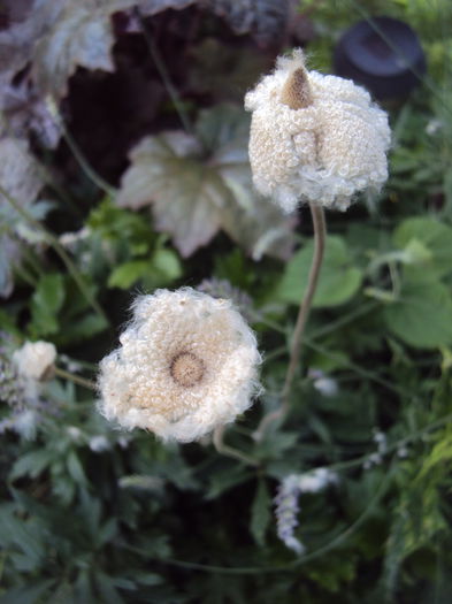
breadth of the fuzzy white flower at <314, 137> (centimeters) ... 2.9
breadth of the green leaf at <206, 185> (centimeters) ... 5.9
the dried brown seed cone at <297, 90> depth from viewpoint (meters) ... 0.180
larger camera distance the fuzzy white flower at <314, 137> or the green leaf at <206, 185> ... green leaf
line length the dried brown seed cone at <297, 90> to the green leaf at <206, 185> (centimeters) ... 12.6
